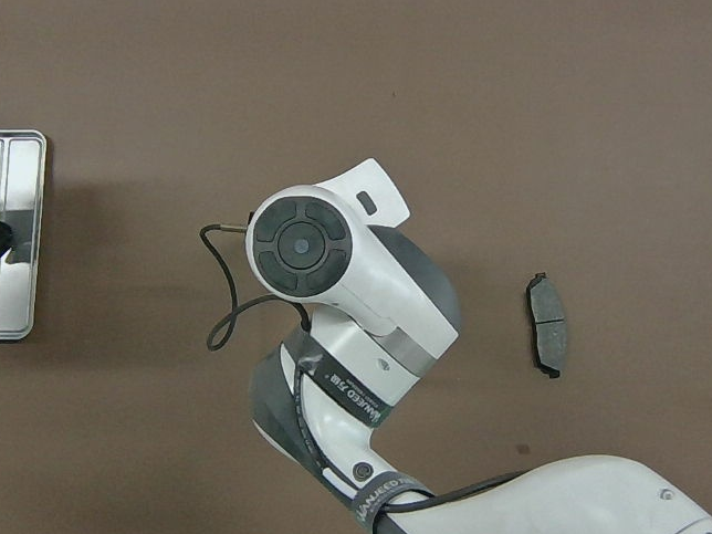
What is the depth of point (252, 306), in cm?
86.1
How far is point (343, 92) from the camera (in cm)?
90.3
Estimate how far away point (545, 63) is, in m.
0.913
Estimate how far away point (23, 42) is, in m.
0.903
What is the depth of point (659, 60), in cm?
91.2
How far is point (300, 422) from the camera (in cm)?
54.8
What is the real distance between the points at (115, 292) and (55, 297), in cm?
6.6
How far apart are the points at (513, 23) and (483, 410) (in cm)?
46.2
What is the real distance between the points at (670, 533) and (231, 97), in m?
0.679
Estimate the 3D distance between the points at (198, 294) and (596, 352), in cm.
45.9
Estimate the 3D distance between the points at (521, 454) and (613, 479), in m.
0.434
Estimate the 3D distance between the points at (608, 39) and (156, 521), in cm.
76.6
